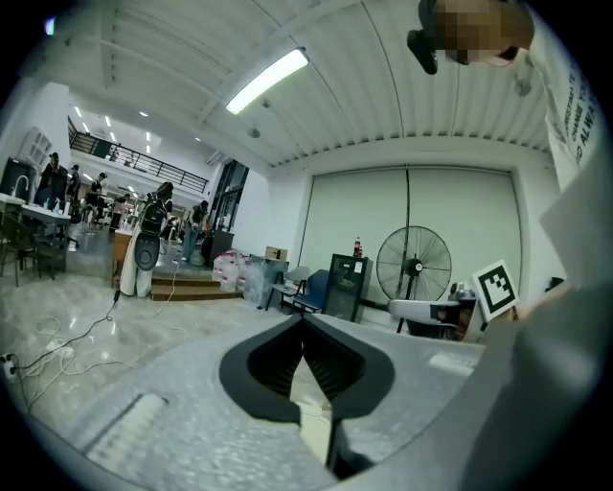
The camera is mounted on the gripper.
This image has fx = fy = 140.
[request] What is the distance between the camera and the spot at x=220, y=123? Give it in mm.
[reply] 1871 millimeters or so.
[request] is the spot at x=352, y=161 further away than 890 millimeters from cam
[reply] Yes
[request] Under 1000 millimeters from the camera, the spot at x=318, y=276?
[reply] No
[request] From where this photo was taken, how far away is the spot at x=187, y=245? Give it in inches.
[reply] It's roughly 107 inches from the lens.
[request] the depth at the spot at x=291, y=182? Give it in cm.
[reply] The spot at x=291, y=182 sits about 292 centimeters away.
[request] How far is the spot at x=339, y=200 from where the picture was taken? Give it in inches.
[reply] I'd say 96 inches.
